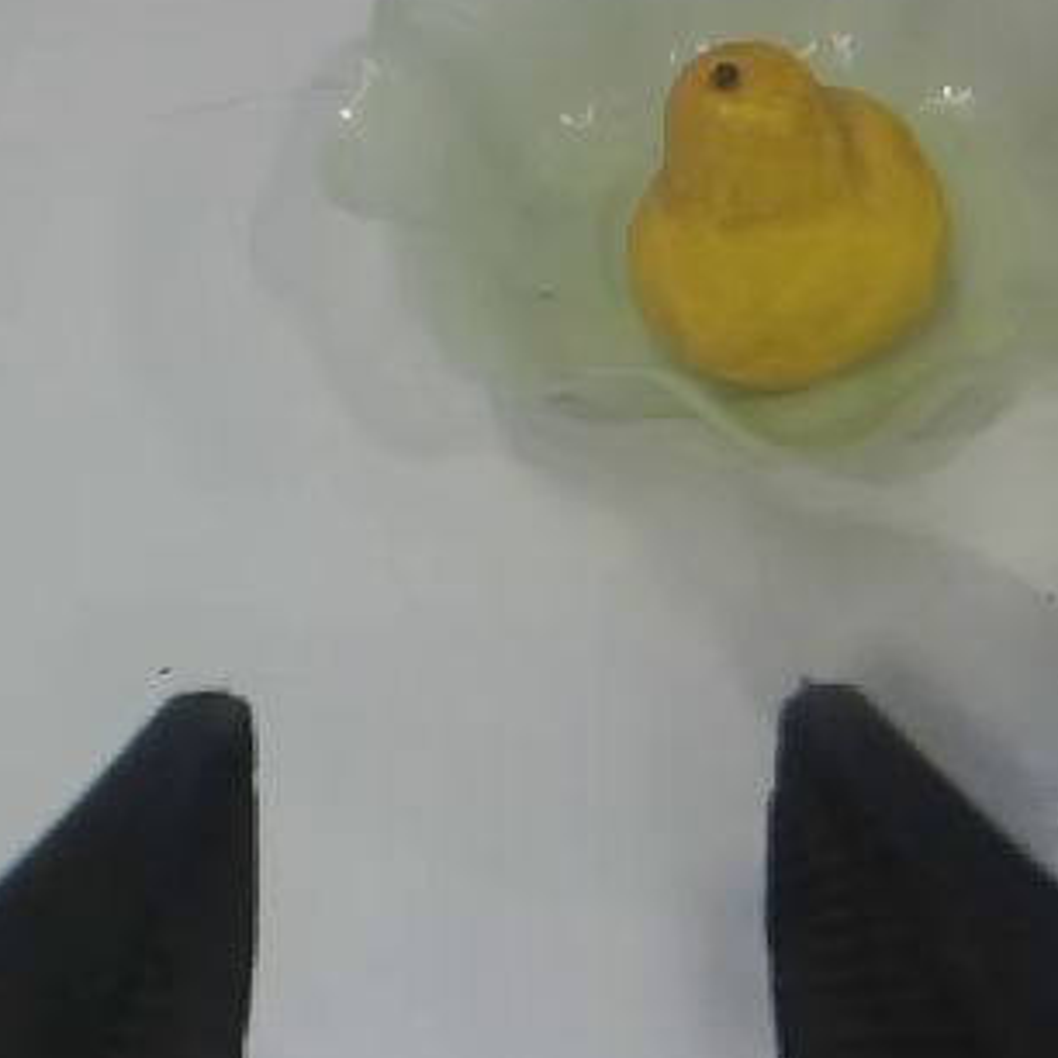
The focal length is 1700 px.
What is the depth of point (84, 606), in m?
0.392
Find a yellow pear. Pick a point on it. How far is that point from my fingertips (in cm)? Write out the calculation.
Where the fingertips would meet: at (510, 811), depth ≈ 12.0 cm
Yellow pear: at (779, 219), depth ≈ 36.8 cm
Forward = object depth − fingertip depth = 36.8 − 12.0 = 24.8 cm
Right of the fingertips ≈ 6.3 cm
Down from the fingertips ≈ -6.3 cm
Straight-line distance = √(forward² + right² + down²) = √(24.8² + 6.3² + (-6.3)²) = 26.4 cm
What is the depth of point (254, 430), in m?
0.421
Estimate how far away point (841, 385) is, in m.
0.398
